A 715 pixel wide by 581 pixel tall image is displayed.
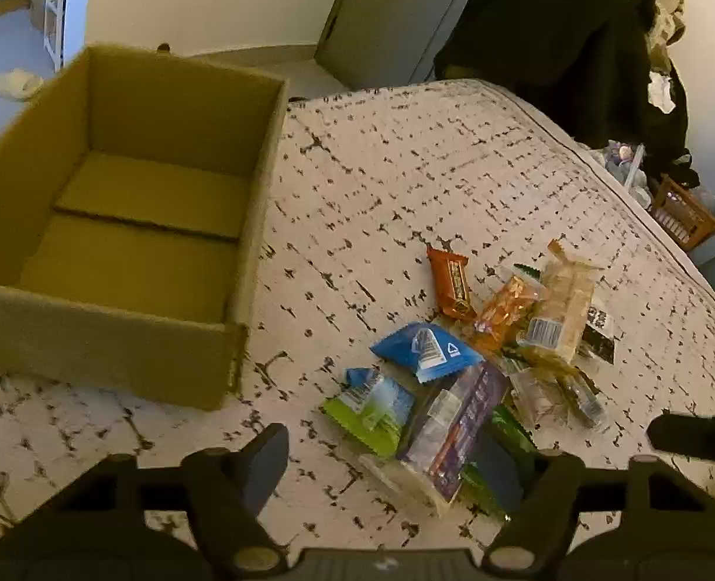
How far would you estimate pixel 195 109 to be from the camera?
0.900 ft

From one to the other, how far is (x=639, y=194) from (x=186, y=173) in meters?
0.707

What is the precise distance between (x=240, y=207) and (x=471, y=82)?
48.5 cm

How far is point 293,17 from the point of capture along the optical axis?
133.5 centimetres

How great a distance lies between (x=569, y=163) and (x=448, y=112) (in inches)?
7.89

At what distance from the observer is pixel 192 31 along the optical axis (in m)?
1.109

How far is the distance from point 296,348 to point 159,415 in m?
0.092

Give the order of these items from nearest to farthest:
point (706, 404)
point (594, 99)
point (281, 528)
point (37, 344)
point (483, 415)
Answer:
point (37, 344)
point (281, 528)
point (483, 415)
point (706, 404)
point (594, 99)

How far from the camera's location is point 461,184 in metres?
0.429

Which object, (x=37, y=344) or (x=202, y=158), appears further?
(x=202, y=158)

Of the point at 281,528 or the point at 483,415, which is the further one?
the point at 483,415

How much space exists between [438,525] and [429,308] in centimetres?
15.9

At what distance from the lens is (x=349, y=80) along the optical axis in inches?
59.18

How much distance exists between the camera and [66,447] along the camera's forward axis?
181 mm

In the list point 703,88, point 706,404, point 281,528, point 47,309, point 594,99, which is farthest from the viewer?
point 703,88

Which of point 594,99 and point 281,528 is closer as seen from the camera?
point 281,528

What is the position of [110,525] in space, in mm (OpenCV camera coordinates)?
(-44, 39, 59)

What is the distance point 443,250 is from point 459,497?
8.04 inches

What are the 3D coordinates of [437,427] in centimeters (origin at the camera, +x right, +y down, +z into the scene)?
(4.3, 7.4, 22.3)

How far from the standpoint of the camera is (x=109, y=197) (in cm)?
27.0

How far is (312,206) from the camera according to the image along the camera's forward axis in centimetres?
35.0

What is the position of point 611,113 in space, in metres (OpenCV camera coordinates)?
(0.444, -0.329, 0.639)

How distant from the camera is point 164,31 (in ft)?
3.420
